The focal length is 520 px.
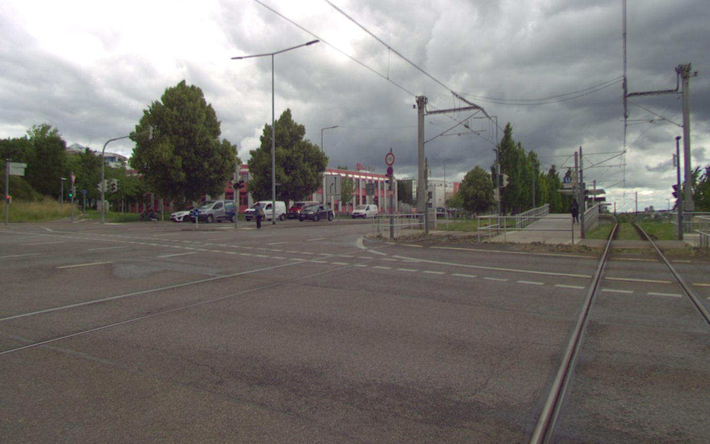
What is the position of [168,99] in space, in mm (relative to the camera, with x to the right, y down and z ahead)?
(-18125, -11487, 48704)

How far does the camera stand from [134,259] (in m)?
18.6

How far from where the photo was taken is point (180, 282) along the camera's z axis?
12.4m

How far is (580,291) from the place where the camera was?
10849mm

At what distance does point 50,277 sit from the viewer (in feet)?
44.0

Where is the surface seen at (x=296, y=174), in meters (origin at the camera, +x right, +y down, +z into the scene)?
(-6.71, -5.31, 58.21)

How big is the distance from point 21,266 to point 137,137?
31.8 m

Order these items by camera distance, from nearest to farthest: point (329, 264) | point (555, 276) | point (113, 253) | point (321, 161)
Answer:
point (555, 276), point (329, 264), point (113, 253), point (321, 161)

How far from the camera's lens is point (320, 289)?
11.4 m

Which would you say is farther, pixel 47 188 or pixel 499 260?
pixel 47 188

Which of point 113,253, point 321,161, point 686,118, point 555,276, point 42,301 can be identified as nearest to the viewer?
point 42,301

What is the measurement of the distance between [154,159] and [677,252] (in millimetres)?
39125

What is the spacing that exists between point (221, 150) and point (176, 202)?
694cm

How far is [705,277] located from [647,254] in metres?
6.58

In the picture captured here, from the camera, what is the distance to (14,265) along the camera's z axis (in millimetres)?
16638

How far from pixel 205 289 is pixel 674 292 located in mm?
9523

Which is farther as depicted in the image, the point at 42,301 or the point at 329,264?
the point at 329,264

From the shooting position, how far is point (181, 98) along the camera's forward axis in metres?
47.3

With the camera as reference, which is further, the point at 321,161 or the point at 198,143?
the point at 321,161

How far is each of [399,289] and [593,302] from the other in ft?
12.1

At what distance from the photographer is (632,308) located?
8.93 metres

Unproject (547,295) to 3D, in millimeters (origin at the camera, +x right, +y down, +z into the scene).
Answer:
(3699, 1366, 10306)

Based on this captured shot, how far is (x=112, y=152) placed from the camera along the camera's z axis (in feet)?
118
